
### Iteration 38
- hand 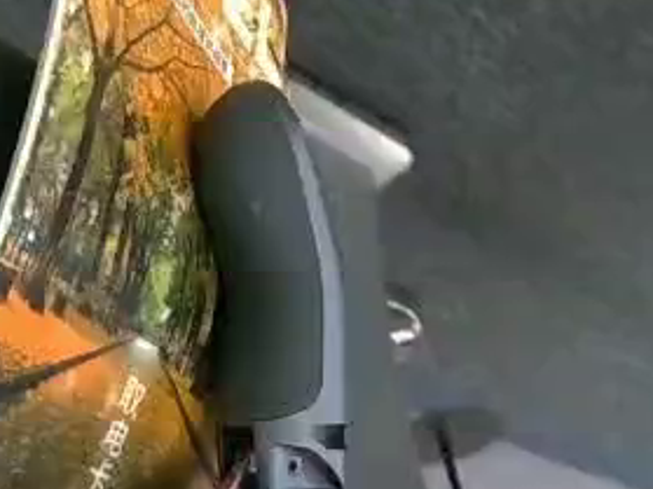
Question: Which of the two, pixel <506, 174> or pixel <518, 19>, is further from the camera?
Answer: pixel <506, 174>


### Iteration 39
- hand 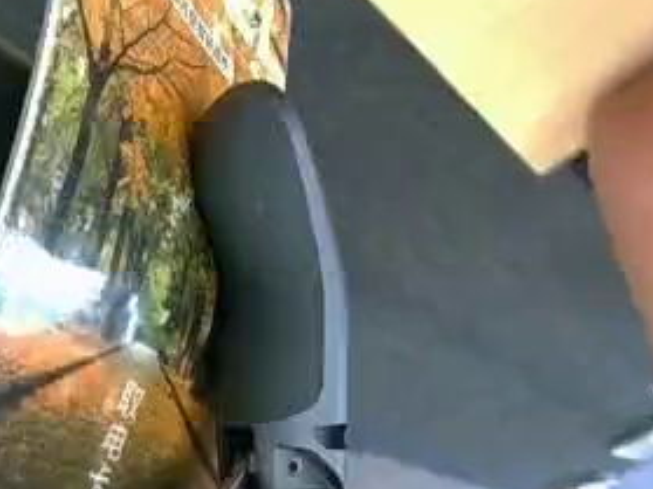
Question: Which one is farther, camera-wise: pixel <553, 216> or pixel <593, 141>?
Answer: pixel <553, 216>

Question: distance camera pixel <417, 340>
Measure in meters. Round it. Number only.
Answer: 2.4

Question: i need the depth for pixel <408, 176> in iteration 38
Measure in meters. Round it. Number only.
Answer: 1.6

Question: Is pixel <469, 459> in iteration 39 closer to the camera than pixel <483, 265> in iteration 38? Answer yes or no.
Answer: no


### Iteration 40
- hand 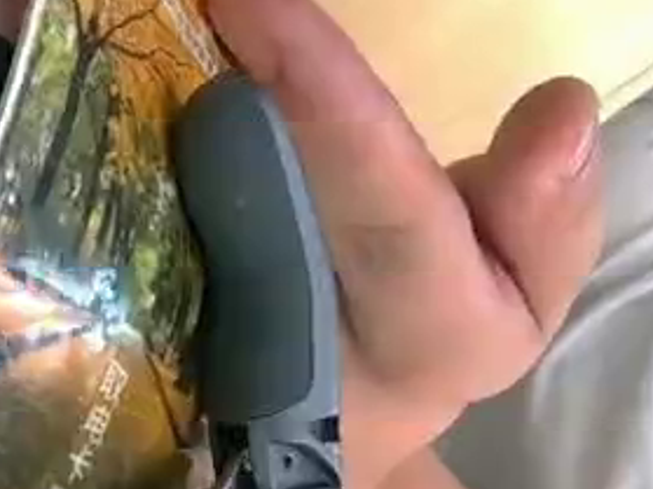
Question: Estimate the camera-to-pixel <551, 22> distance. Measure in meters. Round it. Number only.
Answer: 0.5

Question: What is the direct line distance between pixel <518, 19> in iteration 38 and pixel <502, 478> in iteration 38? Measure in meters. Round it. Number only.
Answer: 1.6

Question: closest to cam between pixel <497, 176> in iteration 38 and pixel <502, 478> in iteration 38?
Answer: pixel <497, 176> in iteration 38


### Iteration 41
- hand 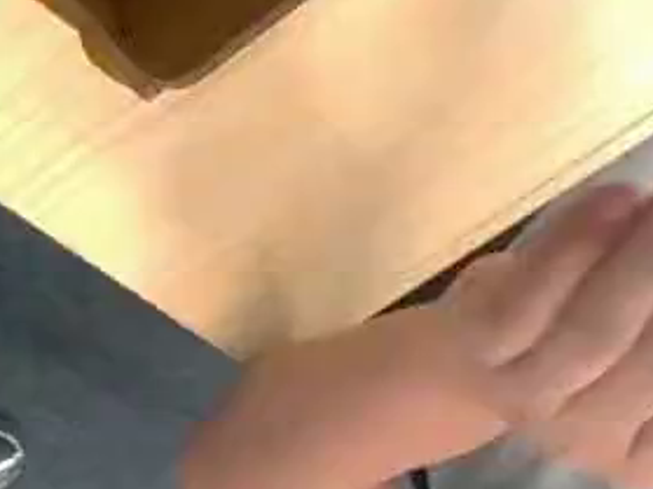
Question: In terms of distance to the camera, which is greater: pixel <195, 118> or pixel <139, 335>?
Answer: pixel <139, 335>

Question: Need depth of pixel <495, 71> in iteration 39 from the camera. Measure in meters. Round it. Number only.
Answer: 0.5

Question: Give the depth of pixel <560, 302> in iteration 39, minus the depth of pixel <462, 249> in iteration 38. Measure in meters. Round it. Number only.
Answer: 0.7

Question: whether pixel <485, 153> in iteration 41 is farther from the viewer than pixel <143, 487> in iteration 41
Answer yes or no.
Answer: no

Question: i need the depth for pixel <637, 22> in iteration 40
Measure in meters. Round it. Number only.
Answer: 0.5

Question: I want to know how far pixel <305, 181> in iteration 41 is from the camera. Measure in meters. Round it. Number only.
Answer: 0.5

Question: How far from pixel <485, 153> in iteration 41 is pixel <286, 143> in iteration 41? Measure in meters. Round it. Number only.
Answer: 0.1

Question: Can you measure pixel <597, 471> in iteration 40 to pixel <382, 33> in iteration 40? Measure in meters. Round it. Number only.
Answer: 0.4

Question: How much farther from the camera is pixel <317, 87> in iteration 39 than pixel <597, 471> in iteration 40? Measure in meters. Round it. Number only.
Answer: 0.9

